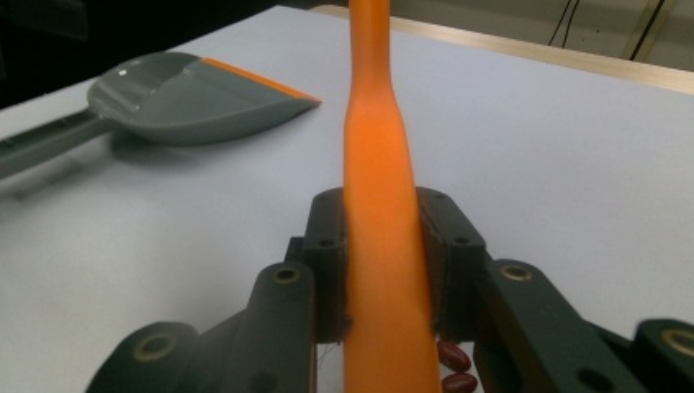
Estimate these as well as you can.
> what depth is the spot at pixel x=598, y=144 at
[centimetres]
The spot at pixel x=598, y=144 sits about 25.6 centimetres away.
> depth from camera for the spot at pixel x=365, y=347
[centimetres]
The spot at pixel x=365, y=347 sits about 7.6 centimetres away.
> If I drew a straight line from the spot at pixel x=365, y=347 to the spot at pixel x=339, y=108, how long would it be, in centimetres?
Close to 25.9 centimetres.
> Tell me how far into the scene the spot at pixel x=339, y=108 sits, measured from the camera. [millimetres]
Maybe 312 millimetres.
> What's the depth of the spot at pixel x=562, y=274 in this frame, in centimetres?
18.1 centimetres or so.
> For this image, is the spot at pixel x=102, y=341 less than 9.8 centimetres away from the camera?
No
